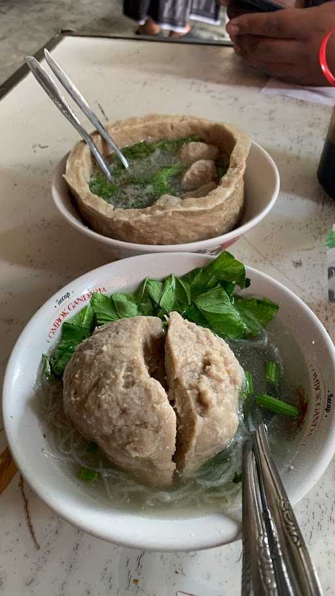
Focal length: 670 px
Input: Say which is more distant from the camera: the metal fork at pixel [69, 111] or the sliced meatball at pixel [124, 397]. Answer in a sentence.
Output: Comparing how far the metal fork at pixel [69, 111] and the sliced meatball at pixel [124, 397] are from the camera, the farther is the metal fork.
Input: Estimate depth: the chopped green onion at pixel [277, 406]. Answer in a sentence.
Output: The chopped green onion at pixel [277, 406] lies at roughly 14.7 in from the camera.
Input: Which one is more distant from the lens: the spot at pixel [324, 451] or the white ceramic bowl at pixel [252, 213]? Answer in a sentence.
Output: Between the spot at pixel [324, 451] and the white ceramic bowl at pixel [252, 213], the greater distance from the camera belongs to the white ceramic bowl at pixel [252, 213].
Input: how far away is the spot at pixel [43, 272] from the camera in this shot
Answer in a sentence.
Output: The spot at pixel [43, 272] appears at a camera distance of 19.1 in.
Input: For the spot at pixel [61, 318] and the spot at pixel [100, 164], whose distance to the camera is larger? Answer in a sentence.
Output: Of the spot at pixel [61, 318] and the spot at pixel [100, 164], the one with the larger depth is the spot at pixel [100, 164].
